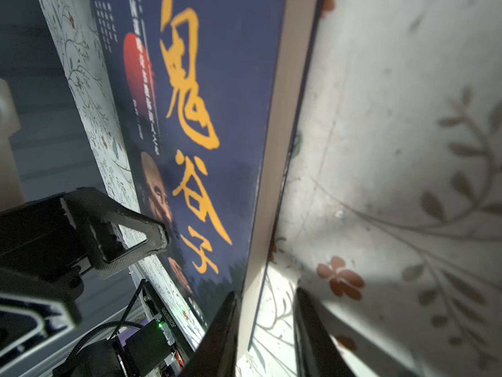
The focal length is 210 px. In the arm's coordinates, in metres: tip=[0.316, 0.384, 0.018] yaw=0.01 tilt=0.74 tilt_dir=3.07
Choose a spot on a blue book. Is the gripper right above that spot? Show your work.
Blue book: at (206, 63)
Where the gripper would land: (284, 292)
Error right in the picture ≈ -0.022 m
Error up in the picture ≈ 0.090 m
Picture right, in the arm's axes = (cos(yaw), sin(yaw)) = (cos(0.01), sin(0.01)) = (1.000, 0.010)
Picture up, in the arm's axes = (-sin(yaw), cos(yaw)) = (-0.010, 1.000)
Move = error right × picture right + error up × picture up = -0.022 × (1.000, 0.010) + 0.090 × (-0.010, 1.000) = (-0.023, 0.090) m
Goal = tip + move = (0.316, 0.384) + (-0.023, 0.090) = (0.293, 0.474) m
Length of the move = √((-0.023)² + 0.090²) = 0.093 m
Lined up (within 0.02 m)? 0.093 ≥ 0.02, so no
